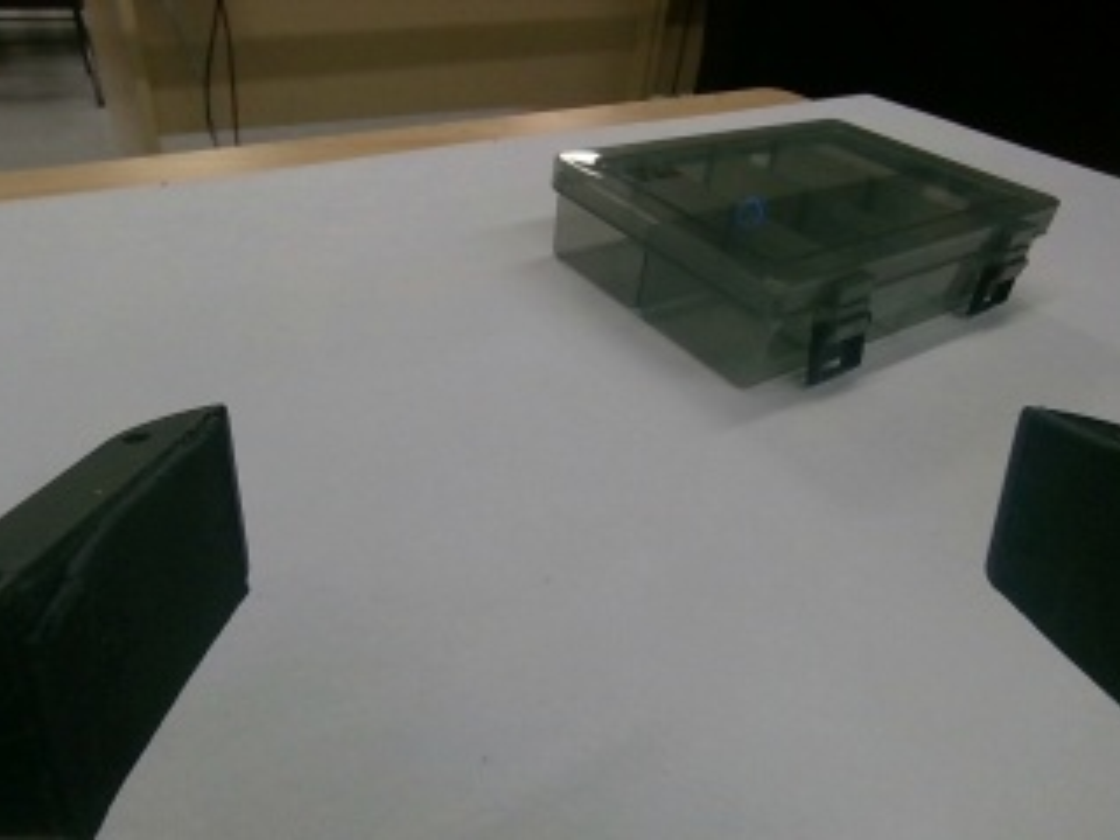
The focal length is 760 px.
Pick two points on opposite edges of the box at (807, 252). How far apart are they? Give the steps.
Physical size ≈ 20.5 cm
Edge pixels: (590, 279), (1049, 223)
Size in pixels = √((1049 - 590)² + (279 - 223)²) = 462 px
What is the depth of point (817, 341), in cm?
27.4
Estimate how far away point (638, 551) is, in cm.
21.3
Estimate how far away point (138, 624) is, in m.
0.070
